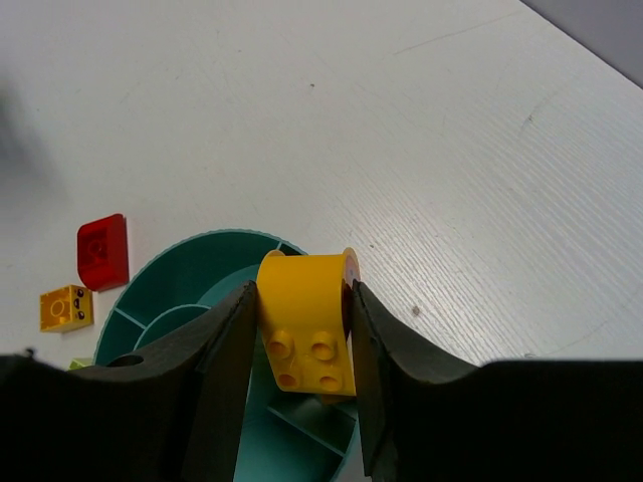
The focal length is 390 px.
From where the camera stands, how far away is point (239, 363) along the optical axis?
0.351ft

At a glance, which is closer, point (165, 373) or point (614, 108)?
point (165, 373)

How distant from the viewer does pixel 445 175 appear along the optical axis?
11.29 inches

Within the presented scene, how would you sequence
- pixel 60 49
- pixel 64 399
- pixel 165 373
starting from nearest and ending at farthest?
pixel 64 399
pixel 165 373
pixel 60 49

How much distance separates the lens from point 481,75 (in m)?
0.30

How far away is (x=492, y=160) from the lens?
28.1 centimetres

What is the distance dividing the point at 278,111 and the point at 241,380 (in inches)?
10.88

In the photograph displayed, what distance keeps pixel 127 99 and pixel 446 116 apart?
30.6 cm

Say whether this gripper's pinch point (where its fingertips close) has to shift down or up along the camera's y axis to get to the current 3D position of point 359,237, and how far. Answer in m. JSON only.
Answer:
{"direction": "up", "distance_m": 0.024}

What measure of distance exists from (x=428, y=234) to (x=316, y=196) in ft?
0.30

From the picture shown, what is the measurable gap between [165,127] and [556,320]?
1.166 ft

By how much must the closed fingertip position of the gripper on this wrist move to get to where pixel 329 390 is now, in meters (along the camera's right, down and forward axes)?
(0.009, 0.038, 0.000)

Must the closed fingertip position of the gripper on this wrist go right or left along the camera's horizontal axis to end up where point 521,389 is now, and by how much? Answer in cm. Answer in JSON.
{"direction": "right", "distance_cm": 2.3}

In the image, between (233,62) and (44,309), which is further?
(233,62)

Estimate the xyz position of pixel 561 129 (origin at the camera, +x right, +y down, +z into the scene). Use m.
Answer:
(0.168, -0.083, 0.274)

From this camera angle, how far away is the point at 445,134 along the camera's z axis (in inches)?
11.61

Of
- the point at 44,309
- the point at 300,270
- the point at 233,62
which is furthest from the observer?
the point at 233,62

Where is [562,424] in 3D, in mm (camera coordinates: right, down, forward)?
(19, 14, 31)

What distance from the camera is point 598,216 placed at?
10.00 inches

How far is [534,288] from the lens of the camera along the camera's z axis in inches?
9.95

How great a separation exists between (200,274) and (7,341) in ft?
0.81

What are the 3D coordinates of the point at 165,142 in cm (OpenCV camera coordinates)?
(-14.5, -9.7, 36.2)

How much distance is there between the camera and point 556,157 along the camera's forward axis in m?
0.27

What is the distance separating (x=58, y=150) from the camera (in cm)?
39.5

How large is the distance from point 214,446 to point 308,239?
22.4 cm

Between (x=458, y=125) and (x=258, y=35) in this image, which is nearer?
(x=458, y=125)

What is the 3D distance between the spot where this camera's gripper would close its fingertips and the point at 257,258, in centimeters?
9.1
